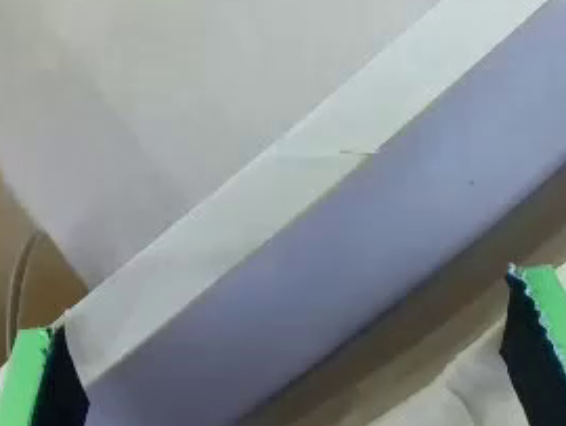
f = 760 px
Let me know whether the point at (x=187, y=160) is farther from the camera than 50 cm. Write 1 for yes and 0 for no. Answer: 0
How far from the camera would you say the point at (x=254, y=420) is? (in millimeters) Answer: 232 mm
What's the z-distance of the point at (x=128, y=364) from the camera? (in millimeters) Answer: 250 mm
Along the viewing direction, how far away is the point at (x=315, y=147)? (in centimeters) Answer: 15.1 cm
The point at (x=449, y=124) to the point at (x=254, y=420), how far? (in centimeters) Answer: 11.1 cm
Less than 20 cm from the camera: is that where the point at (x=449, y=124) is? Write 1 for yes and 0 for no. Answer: 0
